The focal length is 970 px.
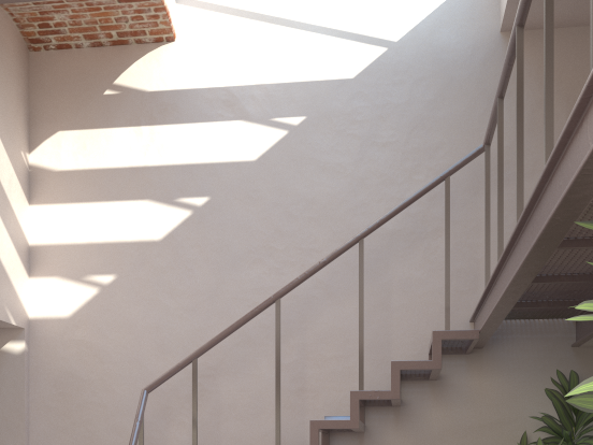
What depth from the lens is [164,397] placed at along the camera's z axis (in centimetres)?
713

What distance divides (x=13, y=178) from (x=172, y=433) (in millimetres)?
2202

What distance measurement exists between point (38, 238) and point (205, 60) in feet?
5.97

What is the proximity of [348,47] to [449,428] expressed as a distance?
9.34 ft

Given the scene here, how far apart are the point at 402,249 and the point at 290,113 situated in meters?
1.31

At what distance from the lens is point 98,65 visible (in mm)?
7779

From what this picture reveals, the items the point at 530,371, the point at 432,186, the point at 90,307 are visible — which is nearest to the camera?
the point at 432,186

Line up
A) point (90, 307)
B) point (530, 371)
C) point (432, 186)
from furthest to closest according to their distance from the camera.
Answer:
point (90, 307)
point (530, 371)
point (432, 186)

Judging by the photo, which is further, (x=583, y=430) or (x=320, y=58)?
(x=320, y=58)

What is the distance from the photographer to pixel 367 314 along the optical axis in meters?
7.11

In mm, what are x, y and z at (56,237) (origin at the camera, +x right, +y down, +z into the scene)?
(-1828, 106, 7510)

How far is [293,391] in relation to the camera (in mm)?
7041

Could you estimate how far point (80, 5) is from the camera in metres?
7.40

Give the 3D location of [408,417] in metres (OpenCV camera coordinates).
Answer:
(0.81, 1.37, 6.91)

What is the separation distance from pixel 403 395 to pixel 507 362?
0.76 meters

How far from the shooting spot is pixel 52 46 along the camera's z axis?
25.6 feet

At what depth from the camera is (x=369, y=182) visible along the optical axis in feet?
24.1

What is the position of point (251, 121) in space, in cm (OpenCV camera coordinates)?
(-33, -71, 754)

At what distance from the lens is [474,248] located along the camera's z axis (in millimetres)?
7141

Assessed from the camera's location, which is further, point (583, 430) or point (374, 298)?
point (374, 298)

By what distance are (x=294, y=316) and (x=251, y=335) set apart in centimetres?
35

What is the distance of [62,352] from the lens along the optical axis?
730cm
